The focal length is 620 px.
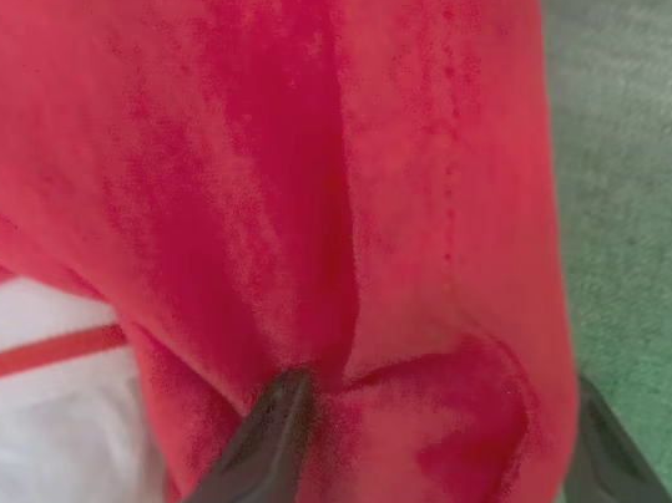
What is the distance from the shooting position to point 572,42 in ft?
0.26

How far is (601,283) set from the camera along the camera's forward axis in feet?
0.27

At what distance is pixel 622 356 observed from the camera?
81 mm

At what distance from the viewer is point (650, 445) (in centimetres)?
8.2
